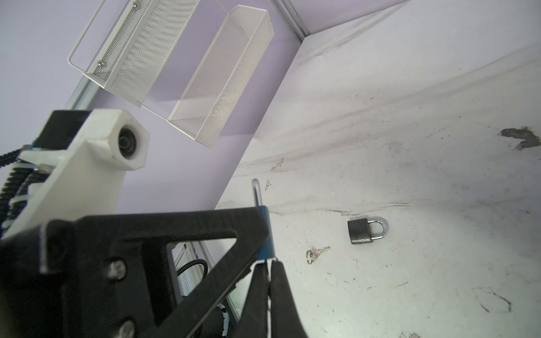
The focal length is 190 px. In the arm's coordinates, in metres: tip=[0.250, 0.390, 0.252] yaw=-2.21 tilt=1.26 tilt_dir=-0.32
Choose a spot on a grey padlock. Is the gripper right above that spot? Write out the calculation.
Grey padlock: pixel (364, 231)
Where the gripper would land: (265, 272)
Gap right in the picture ≈ -0.012 m, after correcting for the viewing angle (in raw pixels, the point is right of the landing spot)
Gap up in the picture ≈ 0.076 m
Picture right, in the arm's axes = (cos(yaw), sin(yaw)) = (cos(-2.21), sin(-2.21)) = (-0.597, -0.803)
Picture up, in the arm's axes = (-sin(yaw), cos(yaw)) = (0.803, -0.597)
Move = gap right × picture right + gap up × picture up = -0.012 × (-0.597, -0.803) + 0.076 × (0.803, -0.597) = (0.068, -0.036) m
New position = tip + move = (0.250, 0.390) + (0.068, -0.036) = (0.318, 0.354) m
Length of the move = √(0.068² + (-0.036)²) = 0.077 m
Lined up (within 0.02 m)? 0.077 ≥ 0.02, so no
